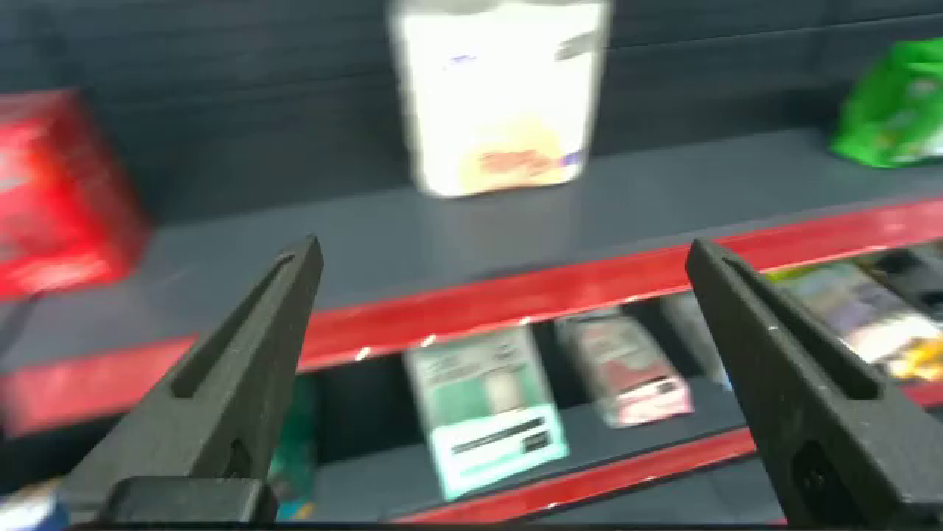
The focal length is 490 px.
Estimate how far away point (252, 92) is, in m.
0.53
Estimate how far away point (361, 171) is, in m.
0.49
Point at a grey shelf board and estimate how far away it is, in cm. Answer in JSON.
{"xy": [410, 244], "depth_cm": 39.9}
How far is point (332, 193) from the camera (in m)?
0.46
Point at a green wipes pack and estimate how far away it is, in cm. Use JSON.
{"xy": [489, 413], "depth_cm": 65.9}
